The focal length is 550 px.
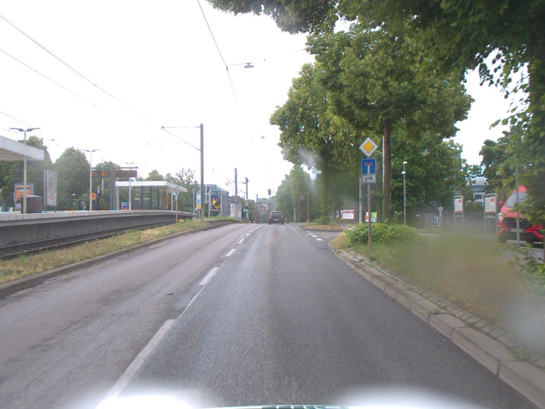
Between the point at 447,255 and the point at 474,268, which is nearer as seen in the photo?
the point at 474,268

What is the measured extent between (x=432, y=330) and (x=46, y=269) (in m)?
8.43

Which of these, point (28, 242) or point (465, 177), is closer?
point (28, 242)

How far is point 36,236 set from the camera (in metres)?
23.5

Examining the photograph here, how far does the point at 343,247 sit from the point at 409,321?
10.5 meters

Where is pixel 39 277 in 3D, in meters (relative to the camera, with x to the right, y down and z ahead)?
(-4.57, 1.36, 10.83)

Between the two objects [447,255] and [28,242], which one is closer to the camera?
[447,255]

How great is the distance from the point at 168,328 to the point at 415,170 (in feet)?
170

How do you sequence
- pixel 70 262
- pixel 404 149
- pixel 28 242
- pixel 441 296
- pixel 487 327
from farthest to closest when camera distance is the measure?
pixel 404 149
pixel 28 242
pixel 70 262
pixel 441 296
pixel 487 327

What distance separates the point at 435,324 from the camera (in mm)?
6986

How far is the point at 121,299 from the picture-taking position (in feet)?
28.9

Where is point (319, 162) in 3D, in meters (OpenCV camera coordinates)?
(3.33, -2.82, 38.93)

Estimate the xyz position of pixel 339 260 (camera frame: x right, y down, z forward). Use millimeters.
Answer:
(1861, 1499, 15356)

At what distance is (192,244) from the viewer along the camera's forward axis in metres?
21.7

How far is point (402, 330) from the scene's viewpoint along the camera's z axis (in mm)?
6829

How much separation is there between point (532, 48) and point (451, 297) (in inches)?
133

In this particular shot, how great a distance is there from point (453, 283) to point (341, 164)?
28.7 m

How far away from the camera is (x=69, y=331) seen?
6602 millimetres

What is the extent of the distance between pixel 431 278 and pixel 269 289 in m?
2.81

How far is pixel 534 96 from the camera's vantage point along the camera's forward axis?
270 inches

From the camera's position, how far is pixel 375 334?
6573 millimetres

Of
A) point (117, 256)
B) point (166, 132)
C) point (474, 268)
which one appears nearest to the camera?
point (474, 268)

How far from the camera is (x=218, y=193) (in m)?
53.7
